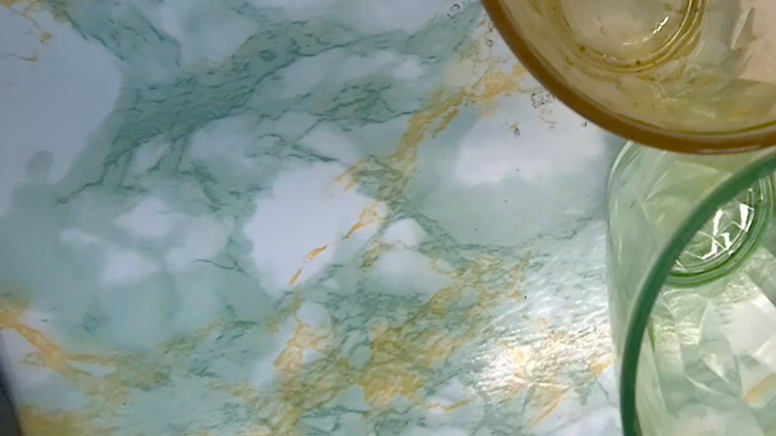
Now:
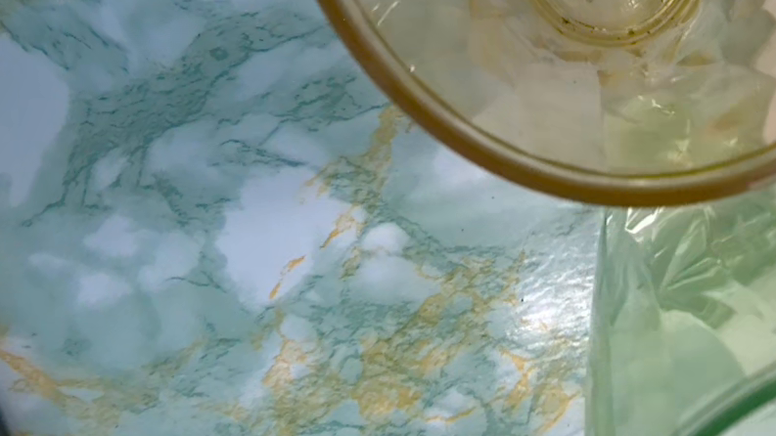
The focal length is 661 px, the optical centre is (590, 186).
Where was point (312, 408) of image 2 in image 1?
[319, 392]
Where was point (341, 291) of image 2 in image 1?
[358, 281]
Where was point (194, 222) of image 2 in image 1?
[225, 208]
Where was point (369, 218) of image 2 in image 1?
[391, 213]
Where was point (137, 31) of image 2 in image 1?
[193, 30]
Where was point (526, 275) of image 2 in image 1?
[531, 273]
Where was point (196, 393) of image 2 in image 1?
[207, 373]
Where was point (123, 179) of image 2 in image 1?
[162, 164]
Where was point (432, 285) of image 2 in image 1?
[443, 279]
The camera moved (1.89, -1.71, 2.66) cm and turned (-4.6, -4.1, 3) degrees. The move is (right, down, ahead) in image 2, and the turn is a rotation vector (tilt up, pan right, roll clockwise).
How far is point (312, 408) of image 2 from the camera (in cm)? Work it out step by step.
Same point in image 1: (319, 392)
Lens distortion: small, but non-square pixels can throw off triangulation
Depth ≈ 23.9 cm
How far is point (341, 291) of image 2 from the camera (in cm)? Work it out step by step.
Same point in image 1: (358, 281)
Lens distortion: small
Corrected for the turn = (358, 281) rotated by (4.6, 4.1, -3) degrees = (415, 236)
Disparity in x = 415 - 341 = 74 px
Pixels from centre = 415 - 590 = -175 px
Depth = (focal length * move right - pixels from centre * move ahead) / disparity = (661 * 1.89 - (-175) * 2.66) / 74 = (1249.29 - (-465.5)) / 74 = 1714.79 / 74 = 23.2 cm
